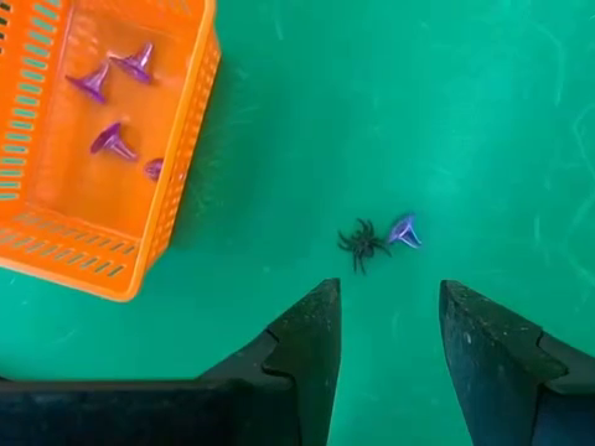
What distance is the purple hat located at x=403, y=232 from the robot's fingertips? [millimeters]
Answer:
138 millimeters
what's the in-plane offset to the orange basket located at x=73, y=148 from the tool tip's line
[millimeters]
Answer:
left 176 millimeters / up 19 millimeters
How far in front of the end effector tip, along its axis, is the black spider located at x=361, y=242? [millimeters]
Answer:
134 millimeters
How far ahead along the tool axis is the orange basket located at x=73, y=148 from the TCP? [millimeters]
Answer:
138 millimeters
How far is the black spider located at x=361, y=242 laterally from where the fingertips are? [millimeters]
Answer:
left 7 millimeters
